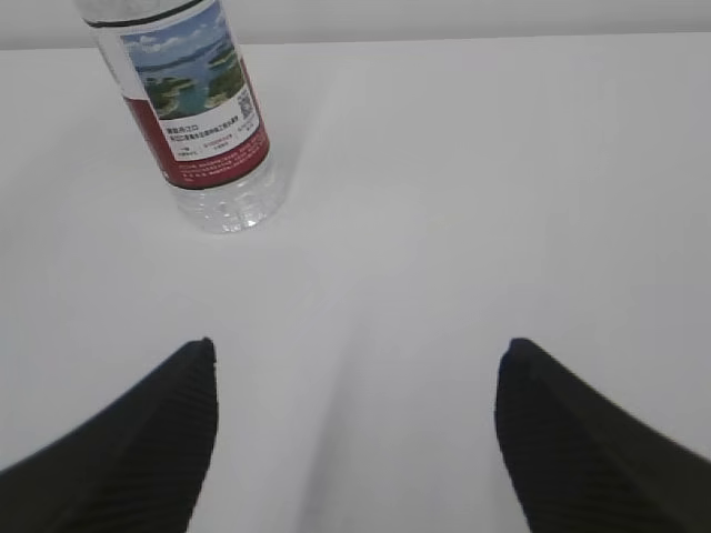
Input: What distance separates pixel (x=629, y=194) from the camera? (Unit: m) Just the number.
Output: 0.293
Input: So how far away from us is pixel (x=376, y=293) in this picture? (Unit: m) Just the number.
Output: 0.268
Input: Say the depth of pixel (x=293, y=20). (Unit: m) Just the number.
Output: 0.493
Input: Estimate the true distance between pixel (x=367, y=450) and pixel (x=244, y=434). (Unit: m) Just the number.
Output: 0.051
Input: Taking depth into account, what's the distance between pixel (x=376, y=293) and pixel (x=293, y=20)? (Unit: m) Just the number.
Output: 0.326
